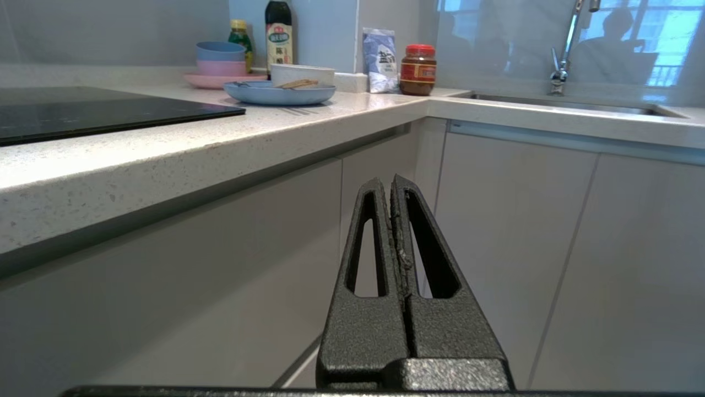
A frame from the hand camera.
**How far back from the lens is the spot at (455, 203) in centimetres?**
89.9 cm

**which is deeper the spot at (477, 254) or the spot at (596, 184)**
the spot at (477, 254)

**Compute the depth of the spot at (257, 160) in camera coordinates. Answer in centimetres.**
39.3 cm

